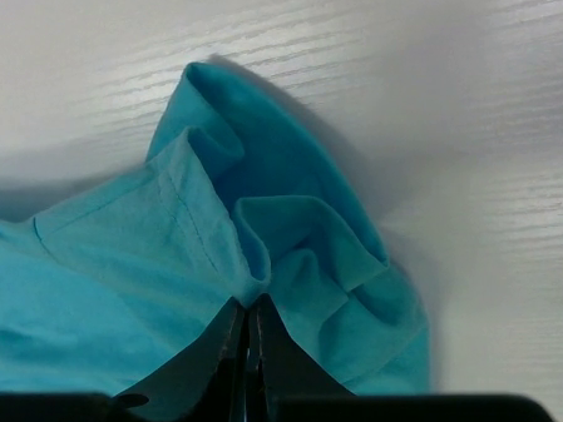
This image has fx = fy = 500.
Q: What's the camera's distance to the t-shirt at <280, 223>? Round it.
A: It's about 18 centimeters away.
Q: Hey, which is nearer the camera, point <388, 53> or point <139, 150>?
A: Point <388, 53> is closer.
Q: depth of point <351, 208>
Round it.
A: Maybe 18 centimeters.
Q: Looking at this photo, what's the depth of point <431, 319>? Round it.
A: Estimated at 20 centimeters.
